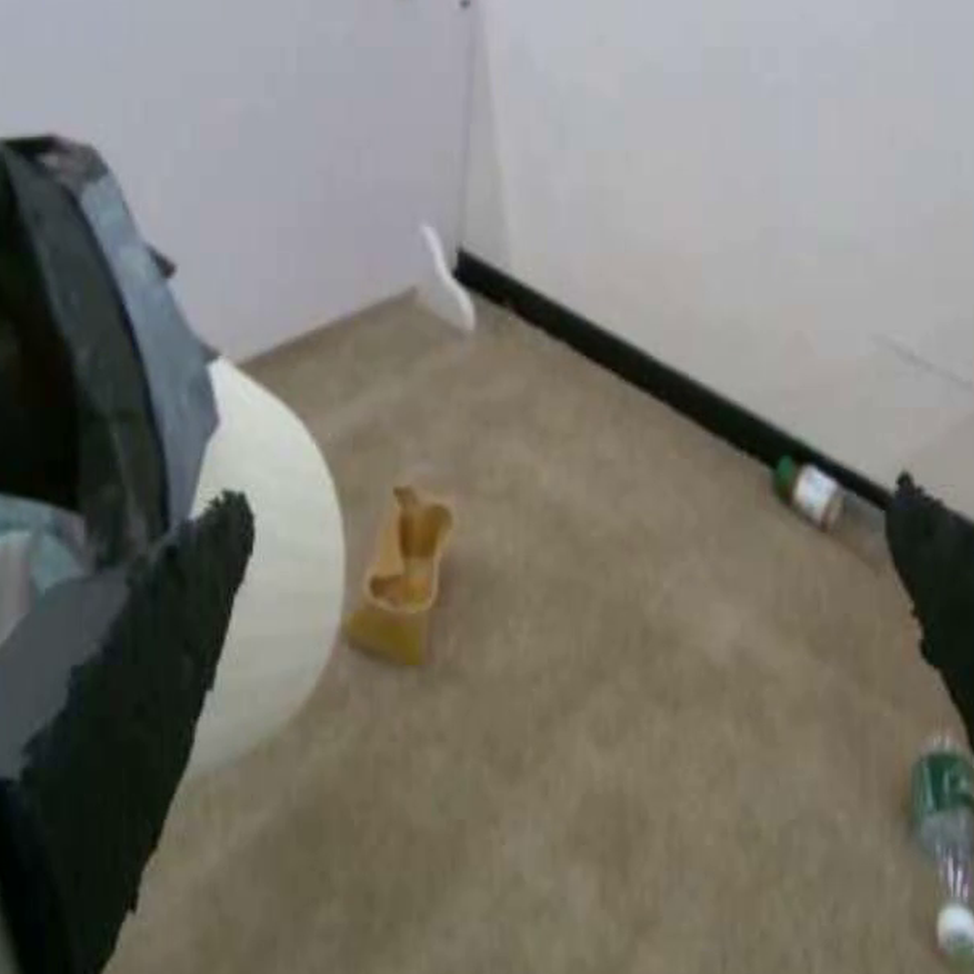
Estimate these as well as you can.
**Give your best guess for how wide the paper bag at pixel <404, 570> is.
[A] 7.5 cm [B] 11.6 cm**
A

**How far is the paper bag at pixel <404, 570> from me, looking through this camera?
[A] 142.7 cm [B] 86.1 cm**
B

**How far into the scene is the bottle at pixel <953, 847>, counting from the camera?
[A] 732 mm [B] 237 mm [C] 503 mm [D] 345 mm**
A

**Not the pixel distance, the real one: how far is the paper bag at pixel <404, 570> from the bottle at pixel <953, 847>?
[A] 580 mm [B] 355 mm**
A

